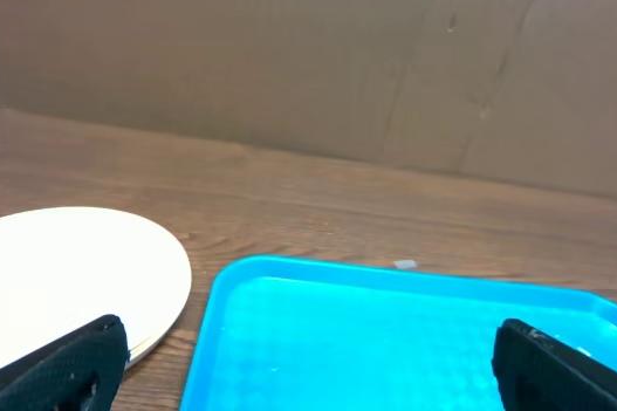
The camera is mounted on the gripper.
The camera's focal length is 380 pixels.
### If I want the fingers aimed exactly at the tray at (330, 336), how do I shift them without going forward? [mm] Reply in plain English.
17mm right and 158mm down should do it.

### Lateral shift needed to align the end effector with the white plate at (47, 268)? [mm] Reply in plain English.
208mm left.

### How far in front of the tool tip does the white plate at (47, 268) sit along the tool axis, ignoring sideways offset? [mm] Reply in plain English.
173mm along the approach axis.

### Determine if the end effector, advanced 200mm along its pointing direction, would still be short of the tray at (330, 336). Write 1 for yes and 0 for no.
0

